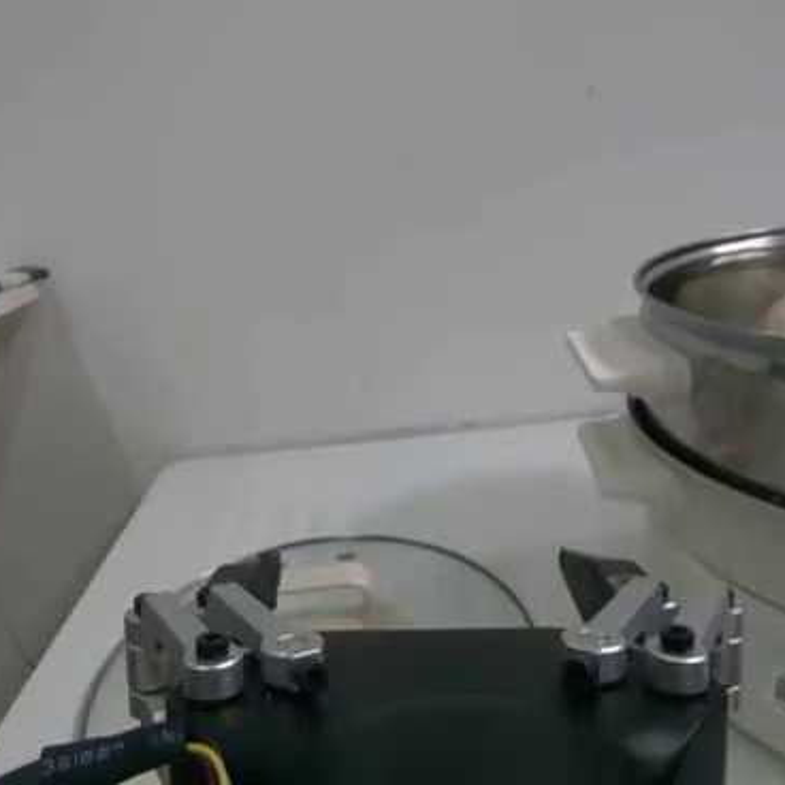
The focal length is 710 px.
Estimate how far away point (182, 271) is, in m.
0.71
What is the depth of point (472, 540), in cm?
56.6
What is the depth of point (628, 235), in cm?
68.9
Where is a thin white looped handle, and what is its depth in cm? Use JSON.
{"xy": [628, 363], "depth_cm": 34.3}
